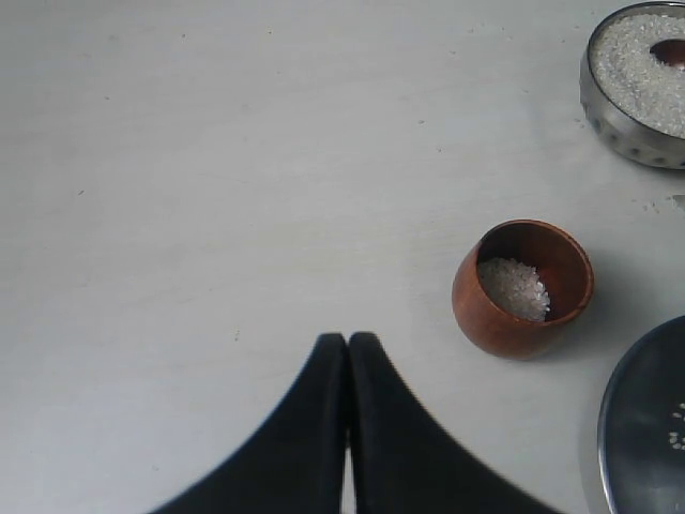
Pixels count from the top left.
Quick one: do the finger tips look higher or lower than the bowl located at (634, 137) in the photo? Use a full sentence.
In the photo, the finger tips appear lower than the bowl located at (634, 137).
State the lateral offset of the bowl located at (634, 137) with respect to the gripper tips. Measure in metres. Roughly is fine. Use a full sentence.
The left/right displacement of the bowl located at (634, 137) relative to the tool tip is 0.21 m right.
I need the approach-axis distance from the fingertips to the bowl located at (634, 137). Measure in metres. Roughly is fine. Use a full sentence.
Along the gripper's pointing direction, the bowl located at (634, 137) lies ahead of the fingertips by 0.28 m.
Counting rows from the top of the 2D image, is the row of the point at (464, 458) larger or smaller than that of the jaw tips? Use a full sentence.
The row number is larger for the point at (464, 458).
